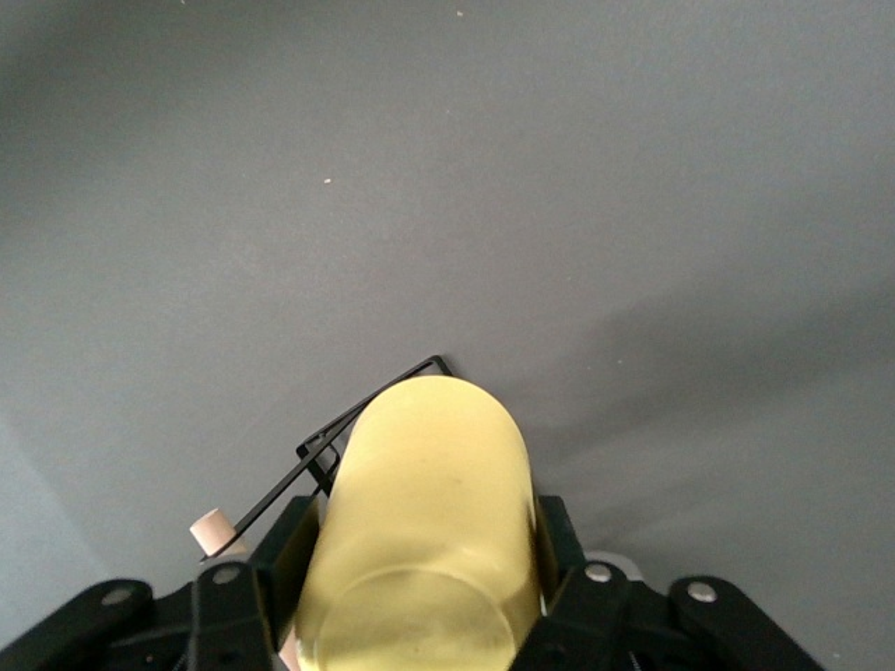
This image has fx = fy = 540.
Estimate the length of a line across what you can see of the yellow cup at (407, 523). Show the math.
Real size ≈ 5.5 cm
Edge pixels: (323, 523), (533, 523)
Size in pixels = 533 - 323 = 210 px
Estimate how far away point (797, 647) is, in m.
0.090
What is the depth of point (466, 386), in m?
0.193
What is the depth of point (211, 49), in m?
0.353
